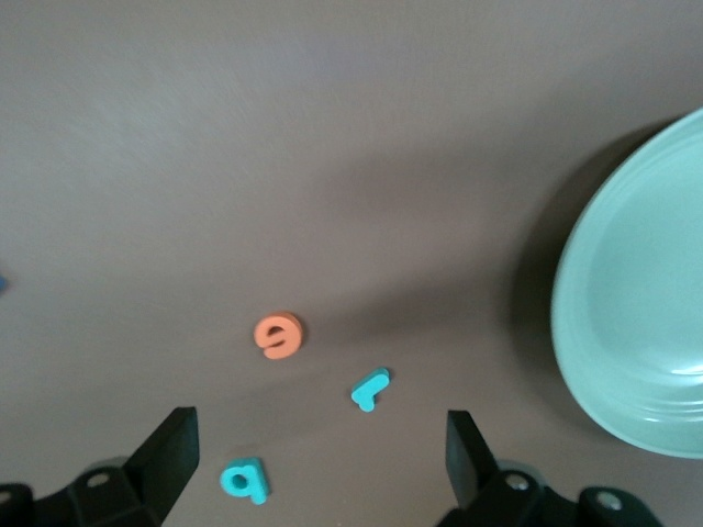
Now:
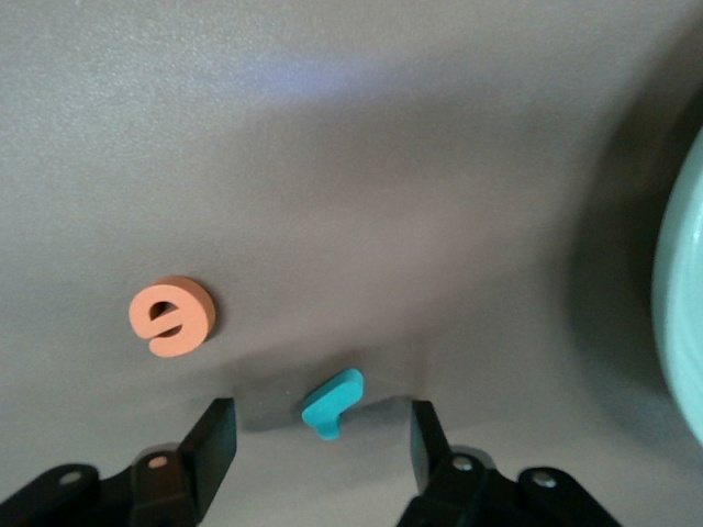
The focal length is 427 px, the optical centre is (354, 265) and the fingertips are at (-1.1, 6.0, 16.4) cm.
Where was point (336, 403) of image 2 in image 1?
[372, 388]
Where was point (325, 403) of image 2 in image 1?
[366, 388]
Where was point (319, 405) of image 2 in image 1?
[362, 389]
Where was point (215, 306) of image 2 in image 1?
[304, 329]
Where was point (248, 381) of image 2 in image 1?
[320, 373]
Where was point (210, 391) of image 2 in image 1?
[297, 380]
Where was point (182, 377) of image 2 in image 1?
[281, 371]
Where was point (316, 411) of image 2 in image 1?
[360, 393]
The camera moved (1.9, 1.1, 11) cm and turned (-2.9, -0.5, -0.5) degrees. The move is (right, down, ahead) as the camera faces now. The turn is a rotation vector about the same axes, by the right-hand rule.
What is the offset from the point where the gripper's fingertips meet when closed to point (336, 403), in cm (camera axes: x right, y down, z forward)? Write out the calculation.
Same point in image 1: (372, 388)
Lens distortion: small
Corrected for the turn = (372, 388) rotated by (2.9, 0.5, 0.5) degrees = (375, 365)
Shift in x = 375 - 336 = 39 px
Pixels from centre = 375 - 354 = 21 px
Depth = (focal length * move right - pixels from centre * move ahead) / shift = (427 * 1.9 - 21 * 11) / 39 = (811.3 - 231) / 39 = 580.3 / 39 = 14.9 cm
Right of the camera = (x - centre x) * depth / focal length = (336 - 354) * 14.9 / 427 = -0.6 cm
Down from the camera = (y - centre y) * depth / focal length = (403 - 265) * 14.9 / 427 = 4.8 cm
From the fingertips = (right, down, depth) - fingertips = (-0.6, 4.8, 14.9) - (-1.1, 6.0, 16.4) = (0.5, -1.2, -1.5) cm
Between the fingers? maybe
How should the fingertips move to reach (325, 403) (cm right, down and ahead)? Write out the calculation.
Same point in image 1: (366, 388)
Lens distortion: small
Corrected for the turn = (366, 388) rotated by (2.9, 0.5, 0.5) degrees = (369, 365)
Shift in x = 369 - 325 = 44 px
Pixels from centre = 369 - 354 = 15 px
Depth = (focal length * move right - pixels from centre * move ahead) / shift = (427 * 1.9 - 15 * 11) / 44 = (811.3 - 165) / 44 = 646.3 / 44 = 14.7 cm
Right of the camera = (x - centre x) * depth / focal length = (325 - 354) * 14.7 / 427 = -1.0 cm
Down from the camera = (y - centre y) * depth / focal length = (403 - 265) * 14.7 / 427 = 4.8 cm
From the fingertips = (right, down, depth) - fingertips = (-1.0, 4.8, 14.7) - (-1.1, 6.0, 16.4) = (0.1, -1.2, -1.7) cm
Between the fingers? maybe
